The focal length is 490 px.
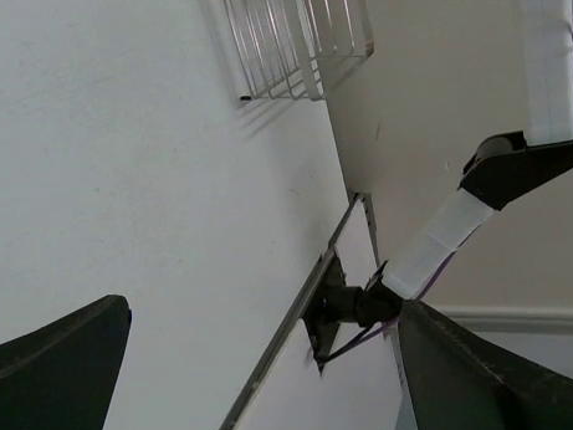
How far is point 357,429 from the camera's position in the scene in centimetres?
94.3

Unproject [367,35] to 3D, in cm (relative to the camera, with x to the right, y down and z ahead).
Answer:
(12.7, -28.3, 79.4)

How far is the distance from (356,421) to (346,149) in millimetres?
553

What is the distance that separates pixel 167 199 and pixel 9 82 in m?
0.179

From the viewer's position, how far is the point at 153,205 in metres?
0.468

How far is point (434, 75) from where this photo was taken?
2.951 ft

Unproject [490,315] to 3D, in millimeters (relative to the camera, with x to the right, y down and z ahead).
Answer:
(444, 218, 1052)

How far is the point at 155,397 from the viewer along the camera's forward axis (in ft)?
1.471

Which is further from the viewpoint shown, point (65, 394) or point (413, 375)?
point (413, 375)

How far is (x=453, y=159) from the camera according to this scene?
964mm

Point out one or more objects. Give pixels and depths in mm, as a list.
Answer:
- rack [288,24]: 537 mm

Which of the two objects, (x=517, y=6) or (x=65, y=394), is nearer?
(x=65, y=394)

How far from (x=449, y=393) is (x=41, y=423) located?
0.279 ft

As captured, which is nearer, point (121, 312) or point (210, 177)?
point (121, 312)

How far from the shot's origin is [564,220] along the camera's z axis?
0.919 metres

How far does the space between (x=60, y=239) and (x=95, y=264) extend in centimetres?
3.9

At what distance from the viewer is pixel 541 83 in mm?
544

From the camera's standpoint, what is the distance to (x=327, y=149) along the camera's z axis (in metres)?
0.898
